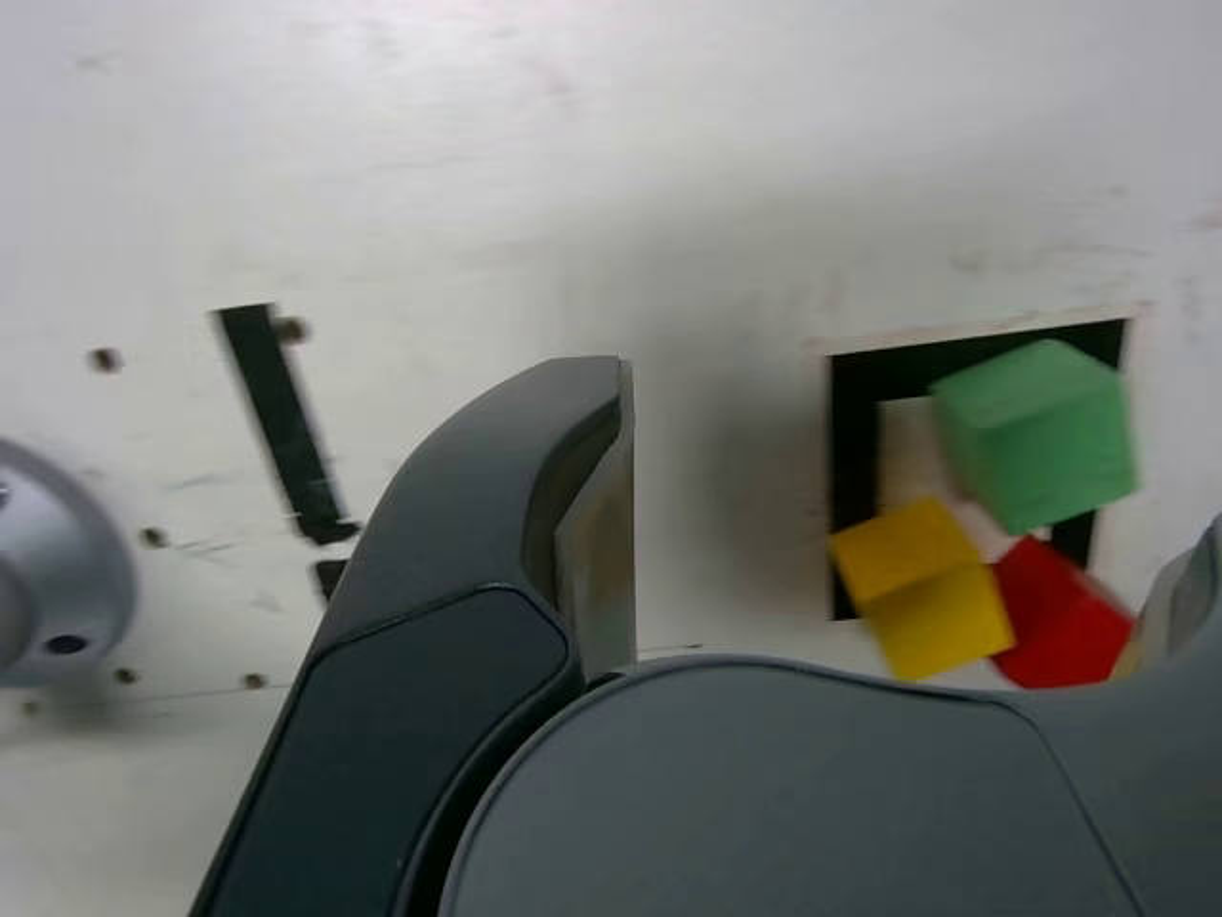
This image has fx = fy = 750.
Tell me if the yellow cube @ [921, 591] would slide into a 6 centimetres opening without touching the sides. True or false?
True.
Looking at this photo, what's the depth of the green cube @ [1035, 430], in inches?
Close to 8.2 inches.
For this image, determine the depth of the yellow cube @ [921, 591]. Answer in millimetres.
Roughly 233 millimetres.
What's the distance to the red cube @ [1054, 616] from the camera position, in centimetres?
Around 23.8 centimetres.
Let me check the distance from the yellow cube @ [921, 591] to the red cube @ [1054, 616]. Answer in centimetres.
Roughly 4.7 centimetres in a straight line.
